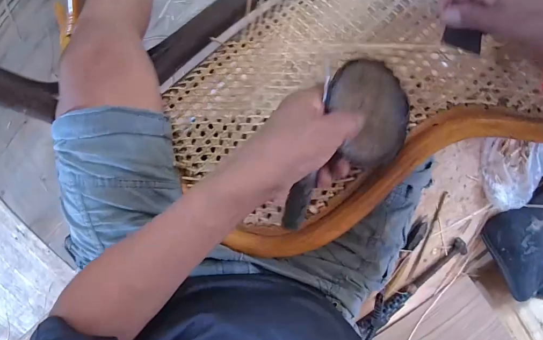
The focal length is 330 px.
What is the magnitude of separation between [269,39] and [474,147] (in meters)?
0.365

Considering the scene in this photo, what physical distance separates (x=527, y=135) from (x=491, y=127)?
51mm

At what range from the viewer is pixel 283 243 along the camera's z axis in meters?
0.339

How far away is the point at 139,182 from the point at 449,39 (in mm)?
327

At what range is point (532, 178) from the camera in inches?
17.53

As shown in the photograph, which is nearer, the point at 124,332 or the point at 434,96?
the point at 124,332

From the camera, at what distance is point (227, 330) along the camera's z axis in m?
0.250

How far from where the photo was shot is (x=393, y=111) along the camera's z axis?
0.300 metres

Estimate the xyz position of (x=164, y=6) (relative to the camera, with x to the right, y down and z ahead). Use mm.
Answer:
(-210, -335, 583)

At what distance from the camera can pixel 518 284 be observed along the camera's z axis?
1.517 feet

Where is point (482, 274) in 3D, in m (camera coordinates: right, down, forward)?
(0.470, 0.217, 0.593)

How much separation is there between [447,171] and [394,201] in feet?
0.637

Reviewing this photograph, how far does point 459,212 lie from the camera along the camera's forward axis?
20.32 inches

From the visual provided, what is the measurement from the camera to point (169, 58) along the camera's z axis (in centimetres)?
39.6

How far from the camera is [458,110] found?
12.48 inches

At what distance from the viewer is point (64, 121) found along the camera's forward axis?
30.7cm

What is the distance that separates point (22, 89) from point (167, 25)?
0.377m

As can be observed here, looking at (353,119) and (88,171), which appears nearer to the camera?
(353,119)

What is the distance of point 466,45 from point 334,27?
0.162 meters

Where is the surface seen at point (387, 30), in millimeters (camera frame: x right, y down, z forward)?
(129, -158, 331)
